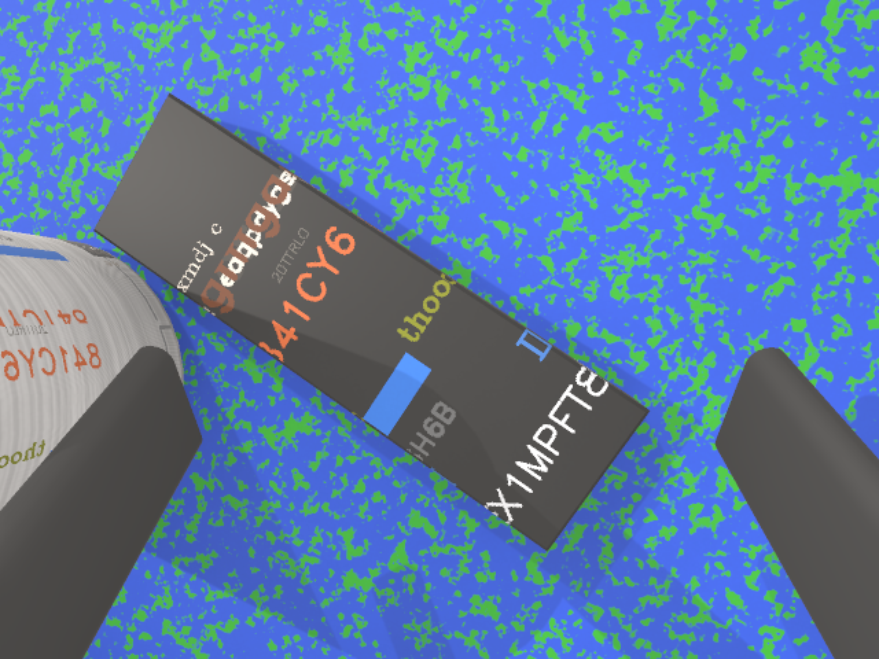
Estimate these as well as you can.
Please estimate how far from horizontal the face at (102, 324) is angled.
90°
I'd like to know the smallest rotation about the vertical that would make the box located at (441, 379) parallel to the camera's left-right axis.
33°
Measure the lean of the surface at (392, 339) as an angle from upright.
90°
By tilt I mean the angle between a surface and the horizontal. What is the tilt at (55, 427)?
90°
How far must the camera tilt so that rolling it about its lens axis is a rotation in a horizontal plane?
9°
